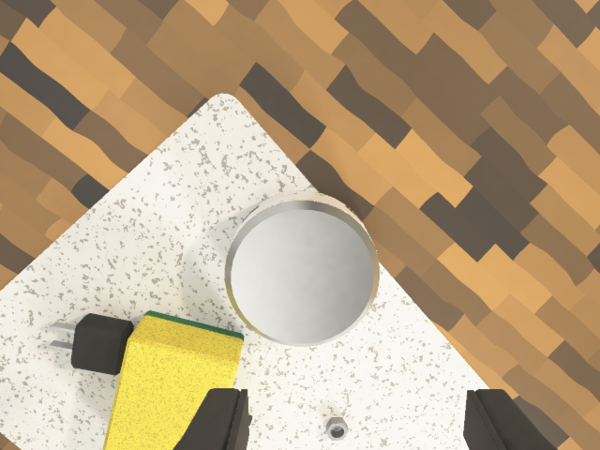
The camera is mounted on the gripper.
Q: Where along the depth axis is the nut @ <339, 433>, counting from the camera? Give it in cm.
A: around 33.2 centimeters
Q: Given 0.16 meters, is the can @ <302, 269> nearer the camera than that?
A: no
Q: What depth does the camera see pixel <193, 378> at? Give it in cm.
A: around 28.2 centimeters
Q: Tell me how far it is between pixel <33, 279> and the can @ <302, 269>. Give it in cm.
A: around 16.5 centimeters
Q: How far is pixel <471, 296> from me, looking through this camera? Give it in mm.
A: around 312 millimeters
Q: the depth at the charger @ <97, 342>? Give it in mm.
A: around 295 millimeters
